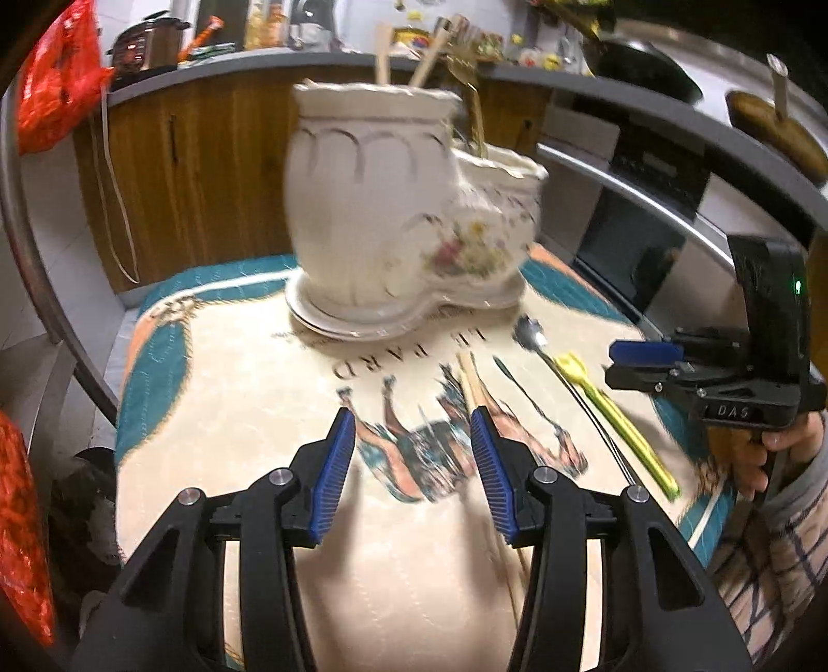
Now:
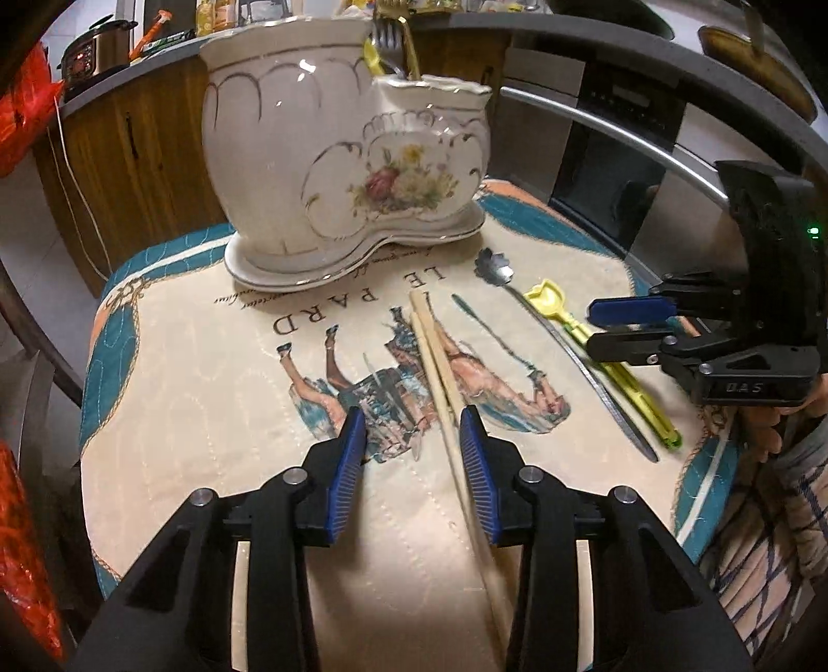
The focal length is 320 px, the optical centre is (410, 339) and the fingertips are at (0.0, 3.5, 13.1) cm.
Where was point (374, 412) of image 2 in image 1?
[427, 458]
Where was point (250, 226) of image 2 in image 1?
[325, 275]
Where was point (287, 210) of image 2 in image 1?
[365, 267]
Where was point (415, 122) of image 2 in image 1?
[483, 199]
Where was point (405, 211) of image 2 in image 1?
[461, 277]
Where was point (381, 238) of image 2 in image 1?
[435, 299]
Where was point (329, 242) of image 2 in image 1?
[395, 299]
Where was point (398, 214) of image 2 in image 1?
[454, 280]
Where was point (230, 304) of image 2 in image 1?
[288, 341]
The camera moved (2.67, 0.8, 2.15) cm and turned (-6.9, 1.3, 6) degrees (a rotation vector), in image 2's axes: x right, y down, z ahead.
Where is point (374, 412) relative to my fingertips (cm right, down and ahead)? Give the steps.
In image 1: (427, 458)
Lens distortion: small
Without the rotation = (427, 458) rotated by (6.9, -1.3, -6) degrees = (429, 414)
Shift in x = 429 − 374 = 55 px
Pixels from centre = 429 − 410 = 19 px
Depth = (focal length × move right − pixels from centre × move ahead) ÷ shift = (320 × 2.67 − 19 × 2.15) ÷ 55 = (854.4 − 40.85) ÷ 55 = 813.55 ÷ 55 = 14.8 cm
Right of the camera = (x − centre x) × depth ÷ focal length = (374 − 410) × 14.8 ÷ 320 = -1.7 cm
Down from the camera = (y − centre y) × depth ÷ focal length = (412 − 339) × 14.8 ÷ 320 = 3.4 cm
From the fingertips = (right, down, depth) − fingertips = (-1.7, 3.4, 14.8) − (0.0, 3.5, 13.1) = (-1.7, -0.1, 1.7) cm
Would closing now pinch that exact spot? no
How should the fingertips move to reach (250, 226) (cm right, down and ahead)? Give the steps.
In image 1: (325, 275)
Lens distortion: too large to triangulate
Depth by eye ≈ 14.2 cm
Right of the camera ≈ -8.2 cm
Down from the camera ≈ -5.8 cm
From the fingertips = (right, down, depth) − fingertips = (-8.2, -5.8, 14.2) − (0.0, 3.5, 13.1) = (-8.2, -9.3, 1.1) cm
Would closing now pinch that exact spot? no
